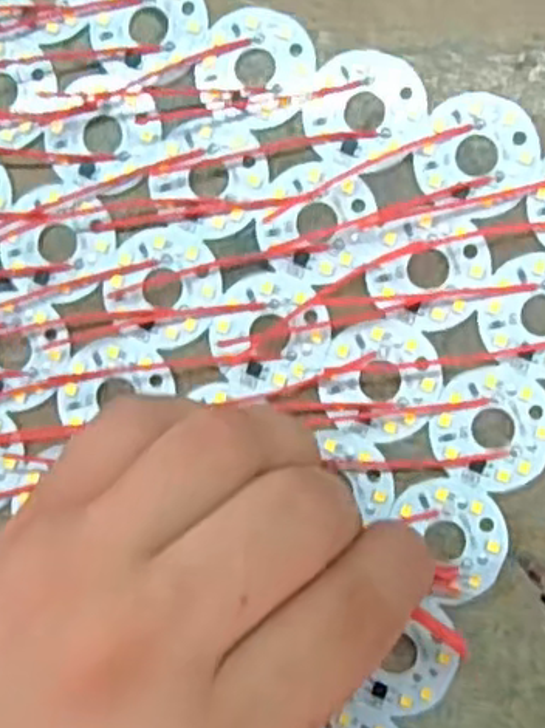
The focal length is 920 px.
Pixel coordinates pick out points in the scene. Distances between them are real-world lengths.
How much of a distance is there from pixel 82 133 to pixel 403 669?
0.531 ft

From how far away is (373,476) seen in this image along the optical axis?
0.757 ft

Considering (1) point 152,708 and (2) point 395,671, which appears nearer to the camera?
(1) point 152,708

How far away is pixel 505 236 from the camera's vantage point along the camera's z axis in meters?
0.230

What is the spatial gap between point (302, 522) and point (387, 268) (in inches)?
3.24

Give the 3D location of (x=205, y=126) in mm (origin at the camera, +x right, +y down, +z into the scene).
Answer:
(-17, -61, 244)

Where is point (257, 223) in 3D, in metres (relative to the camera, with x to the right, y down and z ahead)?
(-0.004, -0.036, 0.239)

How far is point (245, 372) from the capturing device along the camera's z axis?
9.32 inches

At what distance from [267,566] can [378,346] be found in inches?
3.11

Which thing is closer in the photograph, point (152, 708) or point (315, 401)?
point (152, 708)

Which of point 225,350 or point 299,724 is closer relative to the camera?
point 299,724

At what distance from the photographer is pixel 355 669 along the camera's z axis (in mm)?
175

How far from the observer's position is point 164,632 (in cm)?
16.6

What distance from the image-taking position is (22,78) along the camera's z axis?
0.829ft

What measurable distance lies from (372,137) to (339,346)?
54 millimetres

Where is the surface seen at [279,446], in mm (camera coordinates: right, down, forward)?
(2, 18, 194)

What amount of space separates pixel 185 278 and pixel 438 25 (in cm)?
9.1

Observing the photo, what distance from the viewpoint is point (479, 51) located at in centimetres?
23.4

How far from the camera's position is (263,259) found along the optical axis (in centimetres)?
23.9

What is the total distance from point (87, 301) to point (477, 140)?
10.9 centimetres

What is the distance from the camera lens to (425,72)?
236 mm
